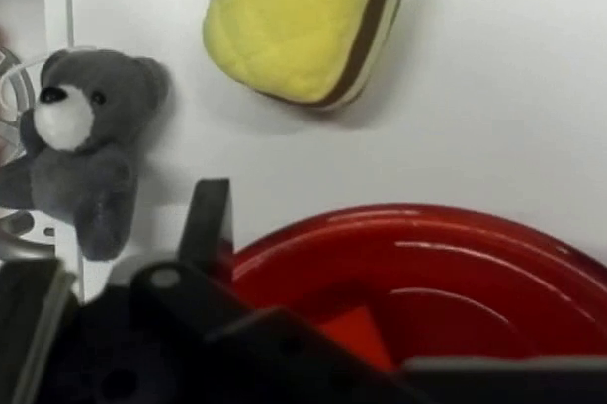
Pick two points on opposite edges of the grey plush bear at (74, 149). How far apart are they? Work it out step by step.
Actual span ≈ 5.5 cm
Edge pixels: (55, 218), (102, 50)
Apparent span = √((102 − 55)² + (218 − 50)²) = 174 px
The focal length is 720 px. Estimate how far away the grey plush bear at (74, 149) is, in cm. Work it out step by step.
Distance from the camera = focal length × actual span ÷ apparent span = 720 × 5.5 ÷ 174 = 22.8 cm
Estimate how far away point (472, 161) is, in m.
0.23
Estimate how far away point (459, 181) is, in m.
0.23
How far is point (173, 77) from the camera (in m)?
0.25
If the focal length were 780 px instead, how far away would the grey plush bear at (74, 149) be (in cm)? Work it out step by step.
Distance from the camera = focal length × actual span ÷ apparent span = 780 × 5.5 ÷ 174 = 24.7 cm
